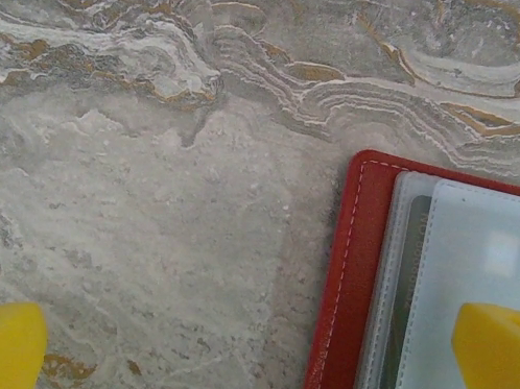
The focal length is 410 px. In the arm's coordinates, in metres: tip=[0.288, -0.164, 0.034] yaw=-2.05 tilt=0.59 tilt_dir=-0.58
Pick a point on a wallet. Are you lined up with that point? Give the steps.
Wallet: pixel (371, 228)
Spot straight below the gripper: (244, 309)
Offset right in the picture ≈ 0.036 m
Offset up in the picture ≈ 0.022 m
Picture right, in the arm's axes = (cos(yaw), sin(yaw)) = (cos(-2.05), sin(-2.05)) = (-0.461, -0.887)
Picture up, in the arm's axes = (-sin(yaw), cos(yaw)) = (0.887, -0.461)
Move = offset right * picture right + offset up * picture up = 0.036 * (-0.461, -0.887) + 0.022 * (0.887, -0.461) = (0.003, -0.042) m
Target = tip + move = (0.288, -0.164) + (0.003, -0.042) = (0.291, -0.206) m
Length of the move = sqrt(0.003^2 + (-0.042)^2) = 0.042 m
Lined up (within 0.02 m)? 0.042 >= 0.02, so no
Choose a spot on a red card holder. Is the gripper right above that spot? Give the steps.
Red card holder: pixel (374, 171)
Spot straight below the gripper: (244, 309)
Offset right in the picture ≈ 0.037 m
Offset up in the picture ≈ 0.039 m
Picture right, in the arm's axes = (cos(yaw), sin(yaw)) = (cos(-2.05), sin(-2.05)) = (-0.461, -0.887)
Picture up, in the arm's axes = (-sin(yaw), cos(yaw)) = (0.887, -0.461)
Move = offset right * picture right + offset up * picture up = 0.037 * (-0.461, -0.887) + 0.039 * (0.887, -0.461) = (0.018, -0.051) m
Target = tip + move = (0.288, -0.164) + (0.018, -0.051) = (0.306, -0.215) m
Length of the move = sqrt(0.018^2 + (-0.051)^2) = 0.054 m
Lined up (within 0.02 m)? 0.054 >= 0.02, so no
